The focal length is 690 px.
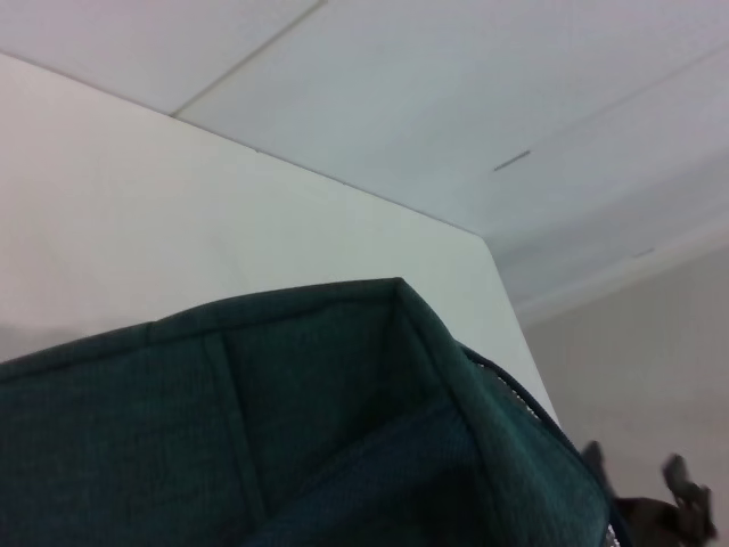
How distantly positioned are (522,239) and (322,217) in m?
0.487

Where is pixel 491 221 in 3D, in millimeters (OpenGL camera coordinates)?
(178, 73, -921)

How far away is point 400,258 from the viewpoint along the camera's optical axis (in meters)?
0.736

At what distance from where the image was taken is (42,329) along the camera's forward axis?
345mm

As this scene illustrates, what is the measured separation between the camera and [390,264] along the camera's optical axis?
71.0 cm

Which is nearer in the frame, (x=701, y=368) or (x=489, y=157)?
(x=489, y=157)

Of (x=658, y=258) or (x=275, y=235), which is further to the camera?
(x=658, y=258)

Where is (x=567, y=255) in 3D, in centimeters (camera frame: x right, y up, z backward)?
(35.6, 3.5, -117.8)

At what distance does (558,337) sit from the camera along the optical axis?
1.590m

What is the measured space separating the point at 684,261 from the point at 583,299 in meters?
0.209

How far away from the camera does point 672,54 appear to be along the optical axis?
60.6cm

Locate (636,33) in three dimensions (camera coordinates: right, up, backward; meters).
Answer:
(0.222, 0.194, -0.558)

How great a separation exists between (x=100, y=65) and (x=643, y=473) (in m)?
1.431

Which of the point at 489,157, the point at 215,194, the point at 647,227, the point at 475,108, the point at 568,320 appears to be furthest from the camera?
the point at 568,320

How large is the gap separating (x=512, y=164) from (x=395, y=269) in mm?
174

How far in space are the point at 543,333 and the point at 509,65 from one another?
113.6cm

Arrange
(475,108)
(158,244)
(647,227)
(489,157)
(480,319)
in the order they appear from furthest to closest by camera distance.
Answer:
(647,227), (480,319), (489,157), (475,108), (158,244)

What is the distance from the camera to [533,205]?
2.954 ft

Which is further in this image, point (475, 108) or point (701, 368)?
point (701, 368)

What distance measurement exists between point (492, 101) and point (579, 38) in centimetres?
9.0

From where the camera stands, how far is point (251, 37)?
1.465 ft

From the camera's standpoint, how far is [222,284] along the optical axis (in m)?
0.475

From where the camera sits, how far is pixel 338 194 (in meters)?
0.674
